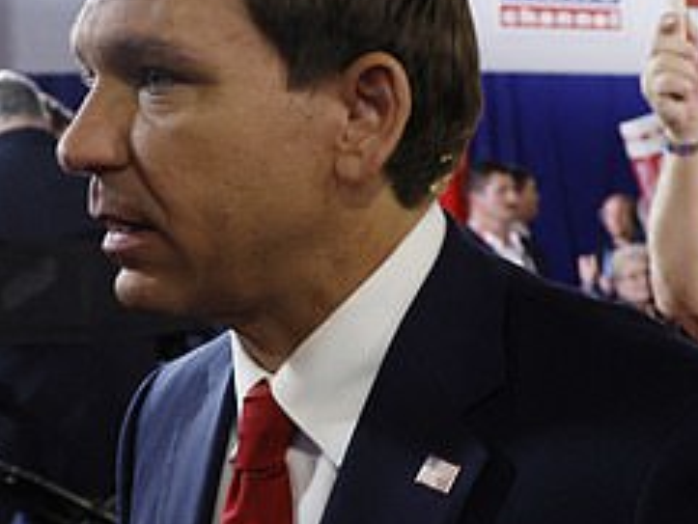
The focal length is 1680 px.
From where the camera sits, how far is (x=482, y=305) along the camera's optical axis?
1111mm

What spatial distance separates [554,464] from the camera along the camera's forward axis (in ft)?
3.26

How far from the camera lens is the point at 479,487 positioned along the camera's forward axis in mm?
1017

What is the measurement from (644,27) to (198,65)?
705cm

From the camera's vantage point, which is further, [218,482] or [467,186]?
[467,186]

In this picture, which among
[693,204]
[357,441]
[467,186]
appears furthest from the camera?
[467,186]

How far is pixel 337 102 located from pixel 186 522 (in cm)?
32

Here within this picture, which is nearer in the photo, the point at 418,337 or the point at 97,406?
the point at 418,337

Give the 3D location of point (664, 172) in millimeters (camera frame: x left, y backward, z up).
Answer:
(-416, -2211, 118)

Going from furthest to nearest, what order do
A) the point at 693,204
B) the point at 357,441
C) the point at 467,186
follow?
the point at 467,186, the point at 693,204, the point at 357,441

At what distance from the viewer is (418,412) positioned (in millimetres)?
1062

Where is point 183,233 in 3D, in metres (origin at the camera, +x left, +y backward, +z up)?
(0.11, -1.11, 0.02)

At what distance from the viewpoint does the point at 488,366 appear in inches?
42.2

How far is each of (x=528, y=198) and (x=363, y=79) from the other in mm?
6056

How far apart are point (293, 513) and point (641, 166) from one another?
8.19ft

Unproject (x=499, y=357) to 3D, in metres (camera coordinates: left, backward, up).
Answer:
(-0.10, -1.08, -0.06)

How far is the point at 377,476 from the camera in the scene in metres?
1.05

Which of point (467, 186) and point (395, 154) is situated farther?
point (467, 186)

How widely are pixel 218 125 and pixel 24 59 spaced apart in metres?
7.46

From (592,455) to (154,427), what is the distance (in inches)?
19.3

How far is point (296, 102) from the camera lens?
1.11 metres

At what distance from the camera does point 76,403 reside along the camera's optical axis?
4095 millimetres

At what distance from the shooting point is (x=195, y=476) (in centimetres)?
123
